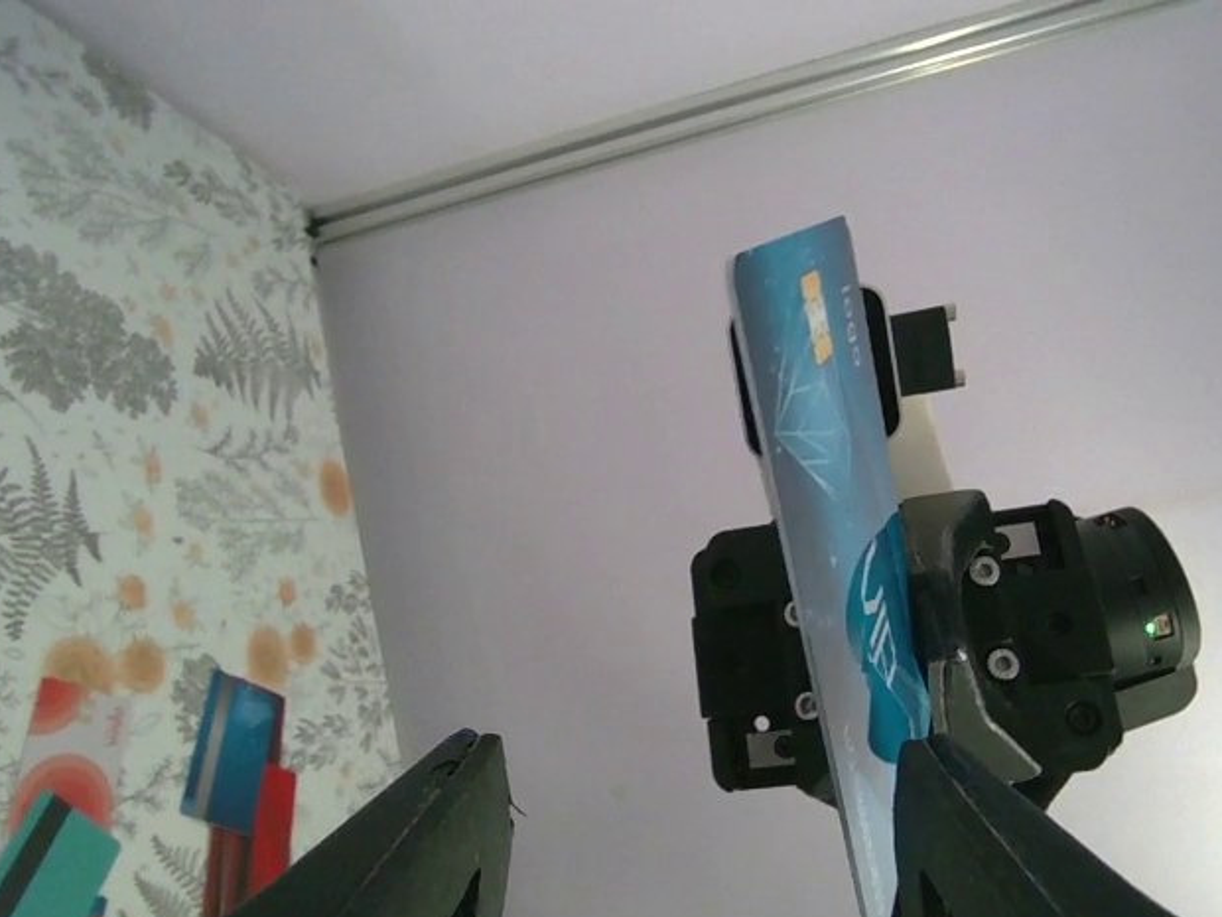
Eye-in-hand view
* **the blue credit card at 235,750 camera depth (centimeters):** 50.4
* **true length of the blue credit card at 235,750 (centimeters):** 8.3
